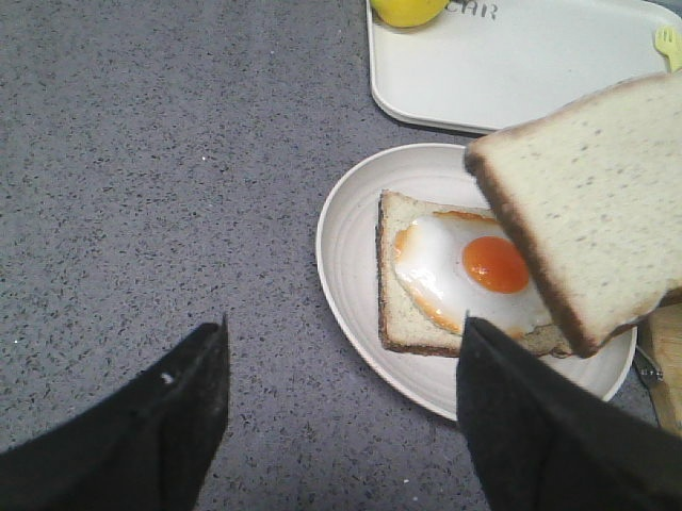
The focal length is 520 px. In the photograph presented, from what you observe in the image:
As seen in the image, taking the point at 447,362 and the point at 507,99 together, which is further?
the point at 507,99

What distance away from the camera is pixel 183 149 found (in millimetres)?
352

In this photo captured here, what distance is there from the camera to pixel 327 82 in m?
0.426

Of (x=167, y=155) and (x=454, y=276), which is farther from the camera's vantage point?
(x=167, y=155)

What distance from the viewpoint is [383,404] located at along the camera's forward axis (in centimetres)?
27.8

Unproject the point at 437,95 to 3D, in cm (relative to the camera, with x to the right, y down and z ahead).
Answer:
(8.2, -11.7, 44.8)

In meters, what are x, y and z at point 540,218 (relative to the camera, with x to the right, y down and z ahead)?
(0.085, -0.006, 0.224)

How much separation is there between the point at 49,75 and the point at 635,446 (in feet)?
1.339

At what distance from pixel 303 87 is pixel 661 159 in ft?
0.871

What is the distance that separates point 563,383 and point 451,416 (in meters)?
0.182

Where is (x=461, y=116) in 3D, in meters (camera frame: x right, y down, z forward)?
(0.101, -0.097, 0.439)

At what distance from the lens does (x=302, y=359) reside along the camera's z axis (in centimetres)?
28.4

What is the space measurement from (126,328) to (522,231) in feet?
0.664

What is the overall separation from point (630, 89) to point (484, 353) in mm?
192

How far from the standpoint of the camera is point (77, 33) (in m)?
0.398

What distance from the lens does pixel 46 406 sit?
0.803 feet

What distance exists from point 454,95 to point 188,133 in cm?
22.8

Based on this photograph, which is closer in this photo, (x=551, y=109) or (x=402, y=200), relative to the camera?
(x=402, y=200)

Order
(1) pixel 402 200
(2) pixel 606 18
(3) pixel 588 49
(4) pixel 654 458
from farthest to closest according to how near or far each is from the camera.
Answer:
(2) pixel 606 18 → (3) pixel 588 49 → (1) pixel 402 200 → (4) pixel 654 458

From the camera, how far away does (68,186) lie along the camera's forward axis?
31.6cm

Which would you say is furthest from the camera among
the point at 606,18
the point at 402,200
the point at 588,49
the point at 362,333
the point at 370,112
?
the point at 606,18

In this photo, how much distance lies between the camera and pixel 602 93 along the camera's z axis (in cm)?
23.9

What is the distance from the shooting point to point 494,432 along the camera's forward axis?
0.095 m
